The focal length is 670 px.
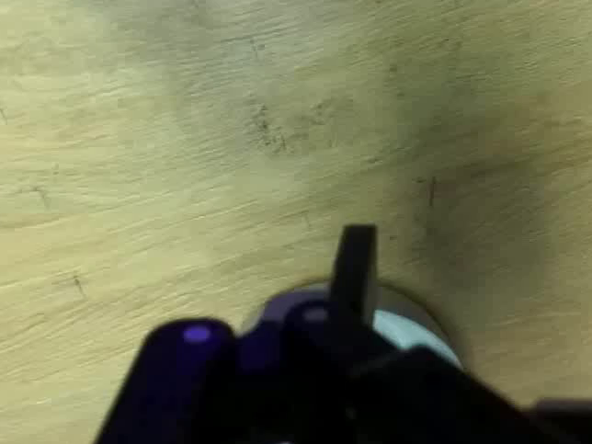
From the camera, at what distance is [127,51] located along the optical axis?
1.368 ft

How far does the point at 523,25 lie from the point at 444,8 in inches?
2.09

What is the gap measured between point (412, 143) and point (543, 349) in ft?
0.66

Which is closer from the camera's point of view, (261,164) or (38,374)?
(261,164)

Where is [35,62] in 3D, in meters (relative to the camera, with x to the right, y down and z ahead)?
(-0.148, -0.093, 0.420)

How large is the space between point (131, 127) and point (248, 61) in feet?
0.27

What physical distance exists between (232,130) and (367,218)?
4.18 inches

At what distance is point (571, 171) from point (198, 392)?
0.41 m

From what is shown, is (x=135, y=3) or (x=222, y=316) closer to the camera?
(x=135, y=3)

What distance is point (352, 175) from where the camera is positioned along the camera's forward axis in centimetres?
44.8

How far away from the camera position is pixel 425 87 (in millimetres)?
424

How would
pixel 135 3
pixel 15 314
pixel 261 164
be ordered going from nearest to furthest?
pixel 135 3
pixel 261 164
pixel 15 314

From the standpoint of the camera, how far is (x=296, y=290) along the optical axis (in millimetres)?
480

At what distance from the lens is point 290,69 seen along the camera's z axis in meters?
0.42

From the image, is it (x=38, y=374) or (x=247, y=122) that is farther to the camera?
(x=38, y=374)

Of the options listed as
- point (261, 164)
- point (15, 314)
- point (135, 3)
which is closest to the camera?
point (135, 3)

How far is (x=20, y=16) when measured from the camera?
1.345 feet

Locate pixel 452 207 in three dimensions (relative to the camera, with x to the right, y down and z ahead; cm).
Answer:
(10.8, -1.0, 45.7)

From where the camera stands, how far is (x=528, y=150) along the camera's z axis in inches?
17.35

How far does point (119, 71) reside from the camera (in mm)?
422

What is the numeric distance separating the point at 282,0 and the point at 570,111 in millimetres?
202

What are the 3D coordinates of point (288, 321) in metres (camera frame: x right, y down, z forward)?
(-0.001, 0.017, 0.118)

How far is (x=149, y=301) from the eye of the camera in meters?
0.48
